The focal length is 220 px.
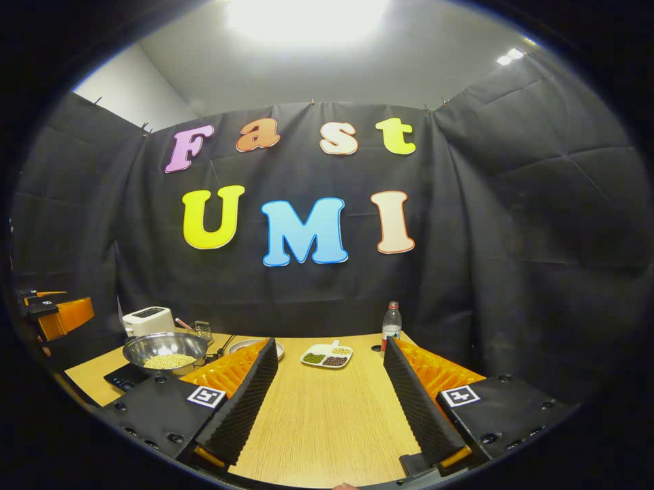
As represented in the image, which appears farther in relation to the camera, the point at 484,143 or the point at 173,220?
the point at 173,220

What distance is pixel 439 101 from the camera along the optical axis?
1.123m

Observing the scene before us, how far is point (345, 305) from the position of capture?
886 millimetres

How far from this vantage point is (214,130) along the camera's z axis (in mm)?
986

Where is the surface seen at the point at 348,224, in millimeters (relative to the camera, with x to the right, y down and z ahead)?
(91, -97, 920)

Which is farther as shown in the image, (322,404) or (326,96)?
(326,96)

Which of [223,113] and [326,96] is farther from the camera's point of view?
[326,96]

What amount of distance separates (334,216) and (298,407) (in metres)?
0.796

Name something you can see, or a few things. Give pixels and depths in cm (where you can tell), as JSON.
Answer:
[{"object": "water bottle", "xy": [391, 321]}, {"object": "pot", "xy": [165, 352], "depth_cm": 45.4}]

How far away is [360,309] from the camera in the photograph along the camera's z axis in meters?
0.884

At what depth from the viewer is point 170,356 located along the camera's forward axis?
44.8 centimetres

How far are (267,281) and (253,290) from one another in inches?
3.18

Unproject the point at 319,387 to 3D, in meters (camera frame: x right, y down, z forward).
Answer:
(-0.022, 0.439, 0.477)

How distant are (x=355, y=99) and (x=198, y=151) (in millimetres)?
1318

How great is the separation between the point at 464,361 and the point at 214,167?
171.4 centimetres

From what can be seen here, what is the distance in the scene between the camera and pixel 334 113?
101.3 cm

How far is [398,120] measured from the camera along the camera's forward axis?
100.2 centimetres

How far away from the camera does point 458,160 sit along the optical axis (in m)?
0.841
